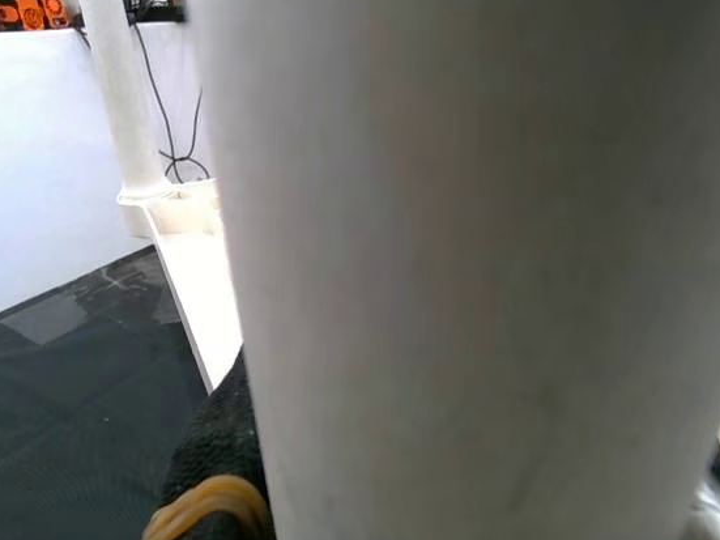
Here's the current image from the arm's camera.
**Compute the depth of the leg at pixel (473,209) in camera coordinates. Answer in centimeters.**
The leg at pixel (473,209) sits 4.5 cm from the camera.

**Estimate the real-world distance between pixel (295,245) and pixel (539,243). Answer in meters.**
The real-world distance between pixel (295,245) and pixel (539,243) is approximately 0.023 m.

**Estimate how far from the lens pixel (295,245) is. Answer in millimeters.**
Along the camera's viewing axis, pixel (295,245) is 53 mm out.

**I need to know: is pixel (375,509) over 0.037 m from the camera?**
Yes

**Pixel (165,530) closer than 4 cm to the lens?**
No

